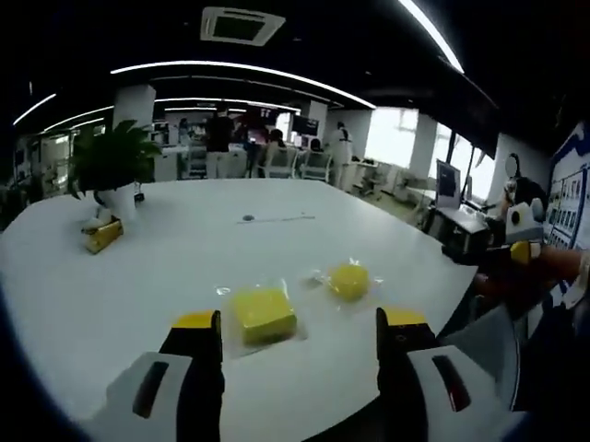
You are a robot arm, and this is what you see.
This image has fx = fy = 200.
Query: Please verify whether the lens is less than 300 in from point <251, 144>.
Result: yes
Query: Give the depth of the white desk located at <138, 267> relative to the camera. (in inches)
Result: 12.4 in
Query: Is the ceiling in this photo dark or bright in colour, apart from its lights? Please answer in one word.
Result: Dark
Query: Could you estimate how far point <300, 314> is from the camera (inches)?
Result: 12.3 in
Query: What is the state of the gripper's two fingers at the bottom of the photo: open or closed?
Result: Open, spread apart
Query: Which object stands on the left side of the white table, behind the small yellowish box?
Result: A green plant in a white pot stands behind the small yellowish box.
